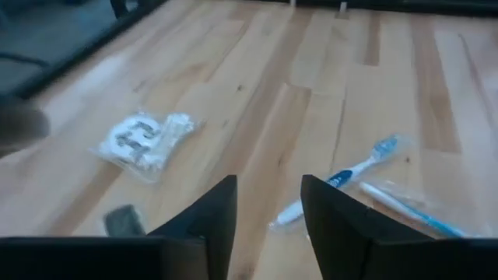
end effector tip to the toothbrush near (386, 147) distance:
221 millimetres
